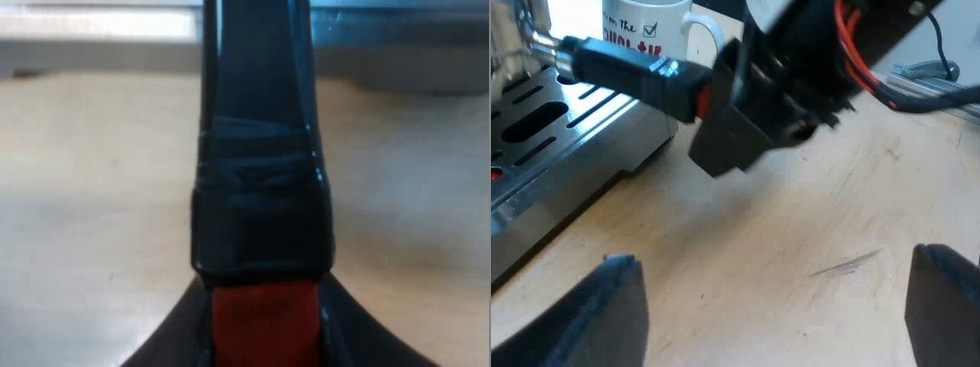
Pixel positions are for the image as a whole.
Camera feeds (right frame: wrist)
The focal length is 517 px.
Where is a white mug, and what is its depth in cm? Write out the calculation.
Position in the image: (646, 11)
Endpoints: (602, 3), (717, 23)
Apparent span = √((717 − 602)² + (23 − 3)²) = 117 px
Real span ≈ 10.2 cm
Depth = focal length × real span / apparent span = 517 × 10.2 / 117 = 45.1 cm
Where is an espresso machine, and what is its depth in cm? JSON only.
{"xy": [530, 208], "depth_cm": 31.6}
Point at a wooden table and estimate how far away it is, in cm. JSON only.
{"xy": [839, 230], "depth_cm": 42.1}
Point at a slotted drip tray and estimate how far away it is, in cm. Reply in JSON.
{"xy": [548, 140], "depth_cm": 35.5}
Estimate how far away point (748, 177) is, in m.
0.450
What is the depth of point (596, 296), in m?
0.095
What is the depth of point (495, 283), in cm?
32.9
